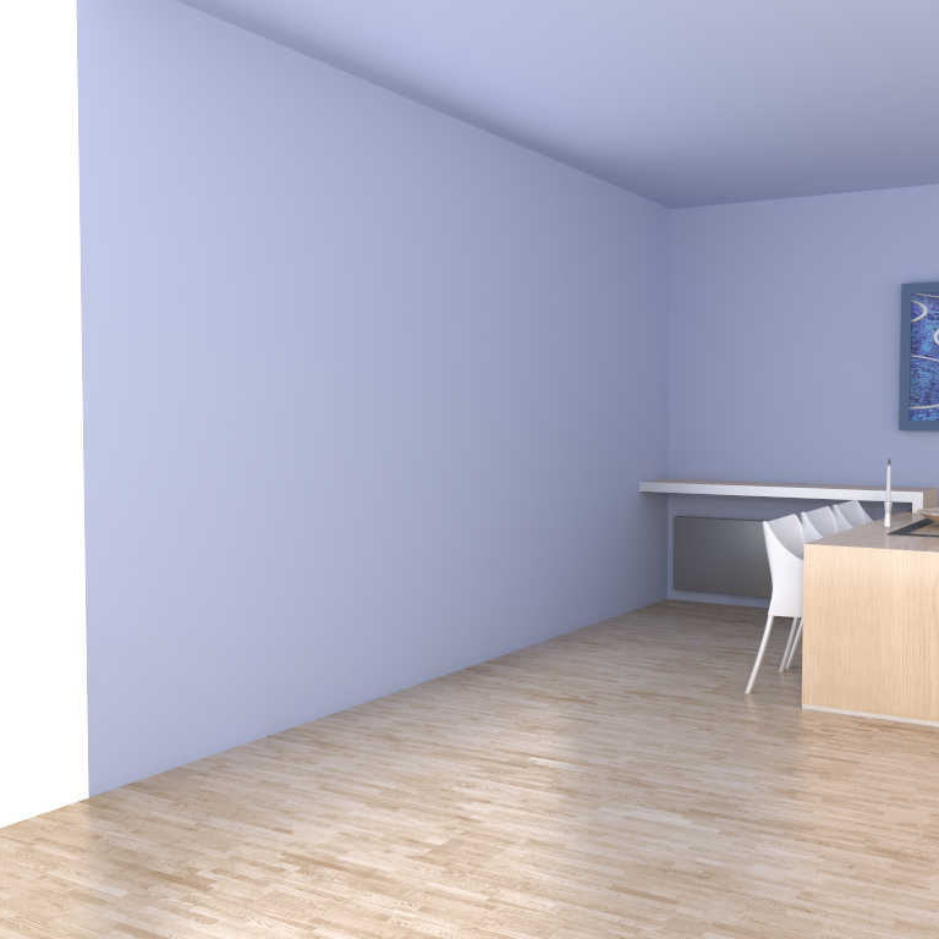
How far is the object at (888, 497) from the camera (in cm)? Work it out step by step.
Opposite edges: (890, 460), (885, 527)
True span ≈ 33.6 cm
Span in the image = √((890 − 885)² + (527 − 460)²) = 67 px
Focal length ≈ 1080 px
Depth = focal length × true span / span in the image = 1080 × 33.6 / 67 = 541.6 cm
